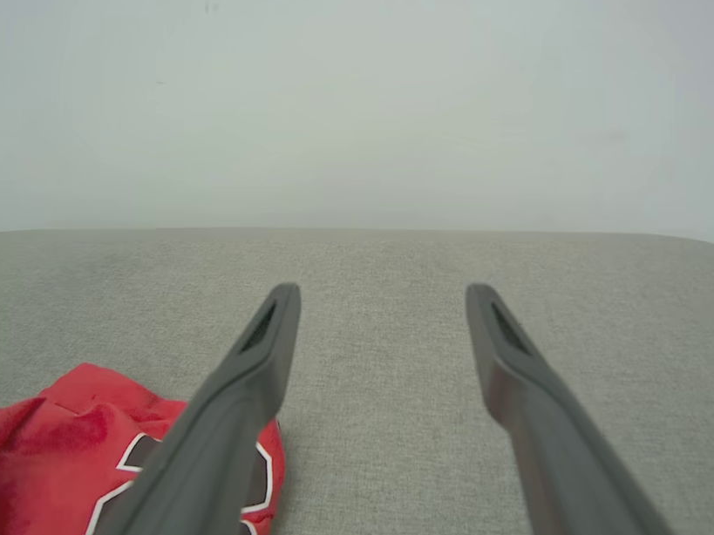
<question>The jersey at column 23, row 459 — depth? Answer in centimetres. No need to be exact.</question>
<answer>~24 cm</answer>
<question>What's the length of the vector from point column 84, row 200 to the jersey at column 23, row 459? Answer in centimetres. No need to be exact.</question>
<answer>~66 cm</answer>
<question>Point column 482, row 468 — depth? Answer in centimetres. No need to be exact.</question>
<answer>~25 cm</answer>
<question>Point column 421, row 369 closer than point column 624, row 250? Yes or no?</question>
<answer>Yes</answer>
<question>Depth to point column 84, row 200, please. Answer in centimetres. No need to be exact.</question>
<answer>~78 cm</answer>
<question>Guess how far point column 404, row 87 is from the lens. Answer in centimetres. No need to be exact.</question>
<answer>~58 cm</answer>
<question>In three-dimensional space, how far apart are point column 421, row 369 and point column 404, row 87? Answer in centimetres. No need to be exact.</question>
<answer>~42 cm</answer>
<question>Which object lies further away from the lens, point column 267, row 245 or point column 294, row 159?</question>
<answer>Point column 294, row 159</answer>
